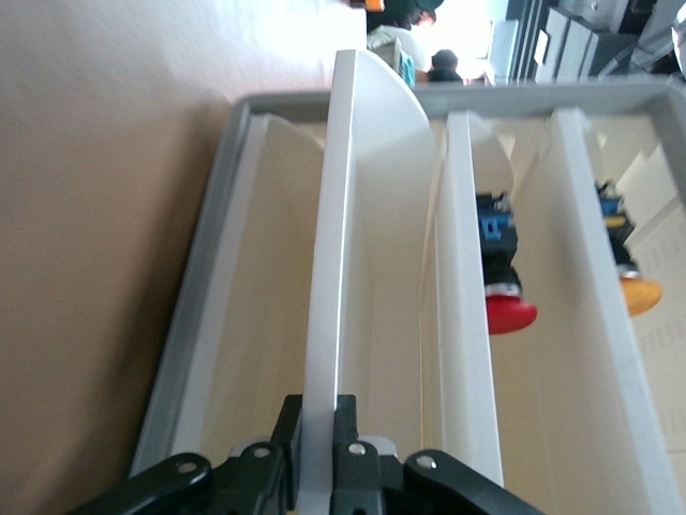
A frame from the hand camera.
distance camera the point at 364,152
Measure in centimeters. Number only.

26.2

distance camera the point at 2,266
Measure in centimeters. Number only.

11.9

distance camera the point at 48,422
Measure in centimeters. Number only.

13.7

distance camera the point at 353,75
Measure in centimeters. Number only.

21.1

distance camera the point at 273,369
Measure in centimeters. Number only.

27.9

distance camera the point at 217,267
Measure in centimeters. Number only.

22.1

